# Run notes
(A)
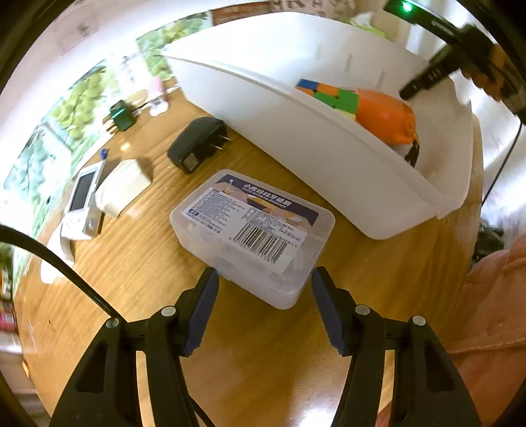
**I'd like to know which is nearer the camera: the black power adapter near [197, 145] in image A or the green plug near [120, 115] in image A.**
Pretty sure it's the black power adapter.

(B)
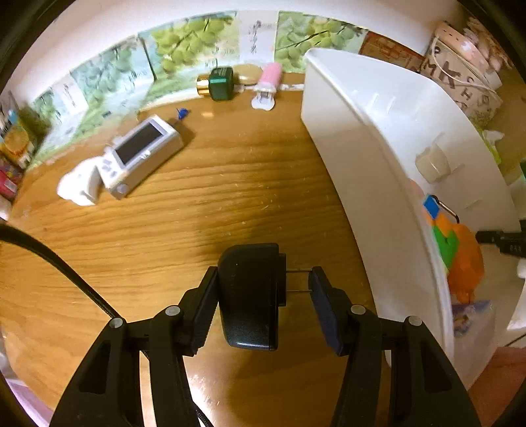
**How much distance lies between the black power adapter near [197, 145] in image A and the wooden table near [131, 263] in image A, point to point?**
About 12.7 cm, straight-line.

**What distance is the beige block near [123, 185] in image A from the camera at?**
Around 16.5 cm.

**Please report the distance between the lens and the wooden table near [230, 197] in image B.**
It's roughly 17.2 cm from the lens.

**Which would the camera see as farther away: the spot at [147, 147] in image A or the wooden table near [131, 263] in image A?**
The farther one is the spot at [147, 147] in image A.

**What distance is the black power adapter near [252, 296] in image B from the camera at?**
9.6 cm.

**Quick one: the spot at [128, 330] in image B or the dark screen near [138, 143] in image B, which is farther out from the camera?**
The dark screen near [138, 143] in image B.

